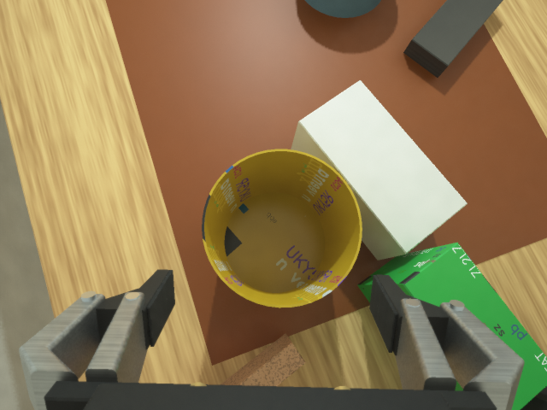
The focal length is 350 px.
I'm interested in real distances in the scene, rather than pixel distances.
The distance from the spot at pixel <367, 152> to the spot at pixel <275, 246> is 107 millimetres.
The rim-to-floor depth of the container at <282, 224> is 82 millimetres.
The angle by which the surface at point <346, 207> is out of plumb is 4°.
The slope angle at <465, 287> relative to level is 0°.
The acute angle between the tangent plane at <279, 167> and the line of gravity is 4°.
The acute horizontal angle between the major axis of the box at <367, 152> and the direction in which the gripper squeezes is 52°.
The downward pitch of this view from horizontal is 76°.
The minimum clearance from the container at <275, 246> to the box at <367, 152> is 14 millimetres.
